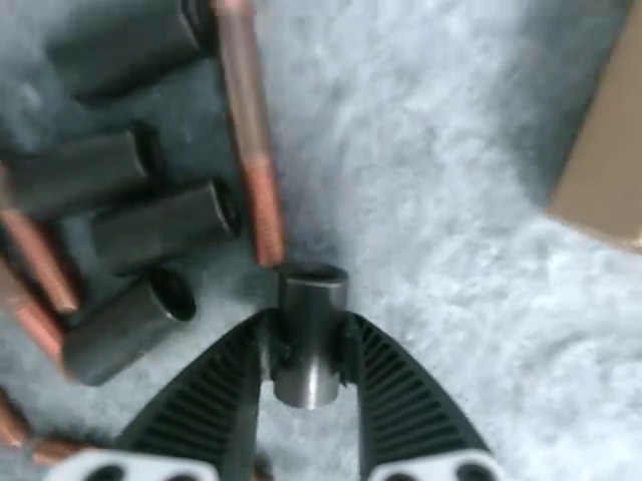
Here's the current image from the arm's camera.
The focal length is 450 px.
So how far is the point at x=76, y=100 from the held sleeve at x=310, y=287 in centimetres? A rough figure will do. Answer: 7 centimetres
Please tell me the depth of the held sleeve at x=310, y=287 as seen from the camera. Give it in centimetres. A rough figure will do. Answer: 11 centimetres
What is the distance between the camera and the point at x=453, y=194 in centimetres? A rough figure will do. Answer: 12 centimetres
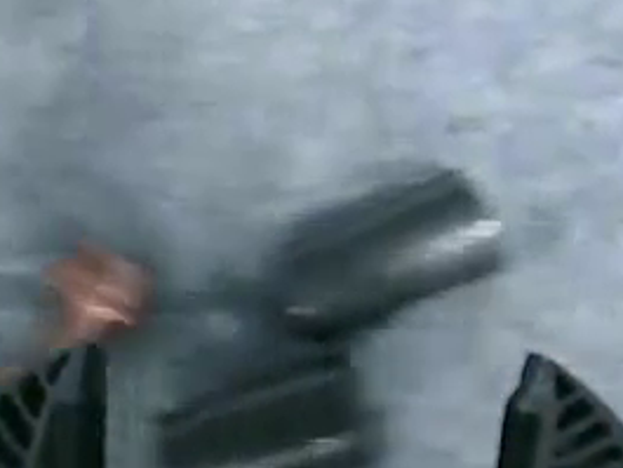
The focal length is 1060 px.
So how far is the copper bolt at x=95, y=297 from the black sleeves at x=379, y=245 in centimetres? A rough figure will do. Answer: 5 centimetres
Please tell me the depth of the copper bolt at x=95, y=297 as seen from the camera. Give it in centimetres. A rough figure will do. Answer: 18 centimetres
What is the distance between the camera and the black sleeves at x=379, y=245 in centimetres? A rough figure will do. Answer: 17 centimetres
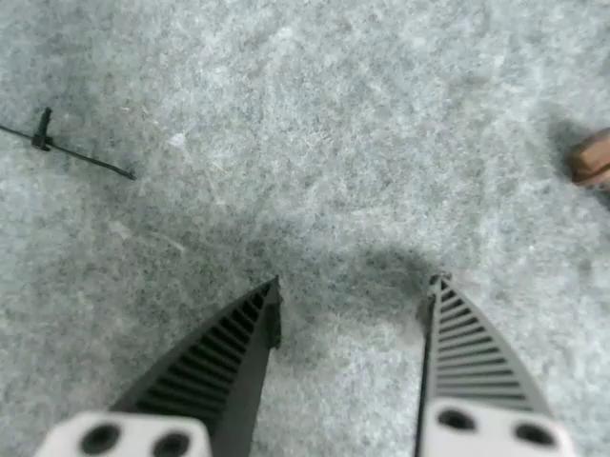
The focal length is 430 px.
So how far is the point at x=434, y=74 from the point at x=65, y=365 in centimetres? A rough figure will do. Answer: 16 centimetres
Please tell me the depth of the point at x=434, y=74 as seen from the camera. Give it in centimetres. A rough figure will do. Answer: 14 centimetres
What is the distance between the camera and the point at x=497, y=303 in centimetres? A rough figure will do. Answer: 14 centimetres
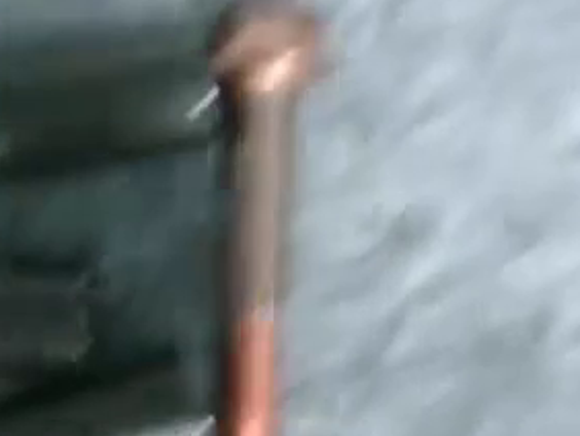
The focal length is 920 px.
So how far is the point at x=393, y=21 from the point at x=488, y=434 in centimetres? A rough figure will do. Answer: 7 centimetres
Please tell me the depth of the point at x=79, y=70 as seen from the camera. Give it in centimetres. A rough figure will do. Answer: 14 centimetres
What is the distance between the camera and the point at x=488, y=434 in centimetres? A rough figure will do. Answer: 15 centimetres
